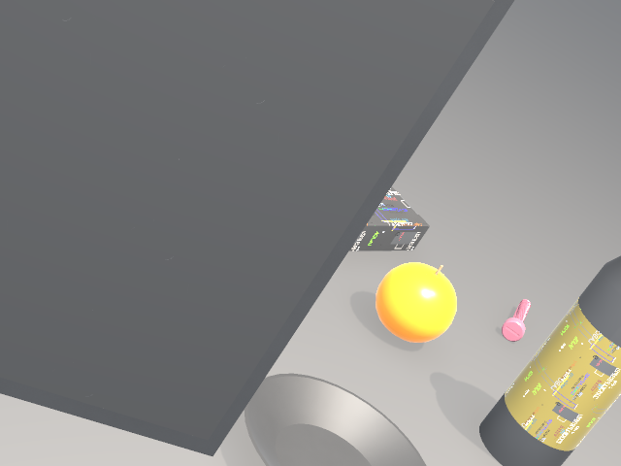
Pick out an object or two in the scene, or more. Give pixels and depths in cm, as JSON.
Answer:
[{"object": "bolt", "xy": [515, 322], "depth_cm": 126.7}]

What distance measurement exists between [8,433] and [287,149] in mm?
291

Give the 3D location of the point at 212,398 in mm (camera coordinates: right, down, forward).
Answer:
(-57, 95, 724)

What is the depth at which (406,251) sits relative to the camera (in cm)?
132.2

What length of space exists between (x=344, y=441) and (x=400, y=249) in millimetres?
375

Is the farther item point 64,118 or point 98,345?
point 98,345

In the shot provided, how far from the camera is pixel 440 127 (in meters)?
1.700

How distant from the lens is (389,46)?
2.021 ft

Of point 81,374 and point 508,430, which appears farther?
point 508,430

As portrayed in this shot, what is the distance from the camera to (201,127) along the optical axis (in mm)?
625

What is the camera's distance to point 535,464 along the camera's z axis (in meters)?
1.067

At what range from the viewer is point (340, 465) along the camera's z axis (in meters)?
0.945

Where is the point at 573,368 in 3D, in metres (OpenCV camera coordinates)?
(0.215, 0.110, 1.028)

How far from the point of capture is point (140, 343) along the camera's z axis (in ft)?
2.275

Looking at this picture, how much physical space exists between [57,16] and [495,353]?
0.754 metres

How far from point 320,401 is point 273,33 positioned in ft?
1.453

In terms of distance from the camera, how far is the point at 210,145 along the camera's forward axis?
24.84 inches

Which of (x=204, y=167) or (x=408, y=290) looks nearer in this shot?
(x=204, y=167)
